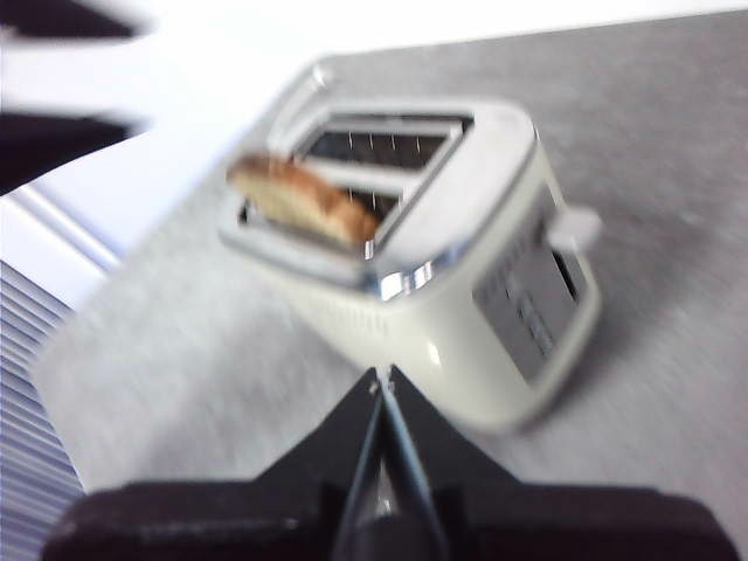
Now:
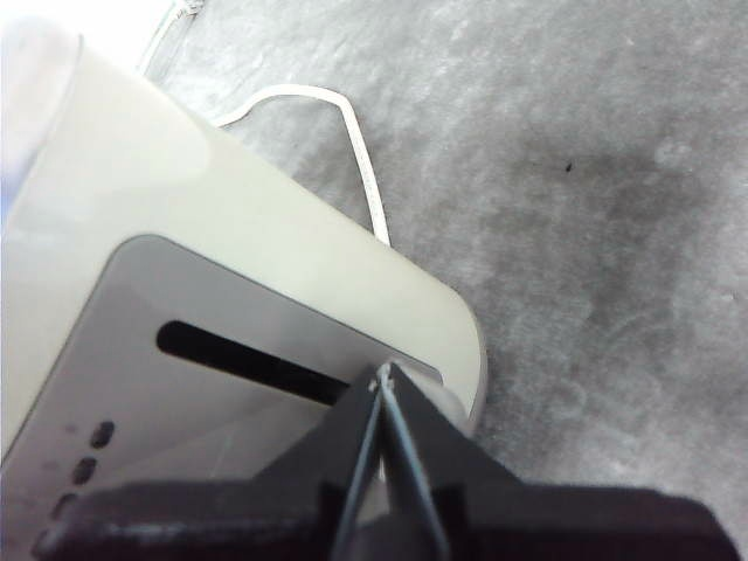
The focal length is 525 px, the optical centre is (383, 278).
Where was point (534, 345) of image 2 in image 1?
[619, 298]
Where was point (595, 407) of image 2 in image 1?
[652, 323]
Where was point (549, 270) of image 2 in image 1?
[628, 266]
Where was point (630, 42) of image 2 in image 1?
[674, 168]
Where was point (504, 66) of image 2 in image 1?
[599, 168]
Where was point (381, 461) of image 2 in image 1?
on the gripper
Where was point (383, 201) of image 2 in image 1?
hidden
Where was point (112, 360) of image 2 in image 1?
[536, 217]
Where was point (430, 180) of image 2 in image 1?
hidden
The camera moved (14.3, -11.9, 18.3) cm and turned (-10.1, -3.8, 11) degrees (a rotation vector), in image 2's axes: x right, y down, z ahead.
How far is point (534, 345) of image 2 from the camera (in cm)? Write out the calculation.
In image 1: (619, 298)
Lens distortion: small
Corrected for the turn = (619, 298) rotated by (10.1, 3.8, -11) degrees = (657, 153)
Shift in y = 153 − 345 = -192 px
Pixels from centre = 153 − 278 = -125 px
Depth = (focal length × move down − pixels from centre × move ahead) ÷ shift = (525 × (-11.9) − (-125) × 18.3) ÷ (-192) = (-6247.5 − (-2287.5)) ÷ (-192) = -3960 ÷ (-192) = 20.6 cm
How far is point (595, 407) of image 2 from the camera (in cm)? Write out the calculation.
In image 1: (652, 323)
Lens distortion: small
Corrected for the turn = (652, 323) rotated by (10.1, 3.8, -11) degrees = (695, 172)
Shift in y = 172 − 407 = -235 px
Pixels from centre = 172 − 278 = -106 px
Depth = (focal length × move down − pixels from centre × move ahead) ÷ shift = (525 × (-11.9) − (-106) × 18.3) ÷ (-235) = (-6247.5 − (-1939.8)) ÷ (-235) = -4307.7 ÷ (-235) = 18.3 cm
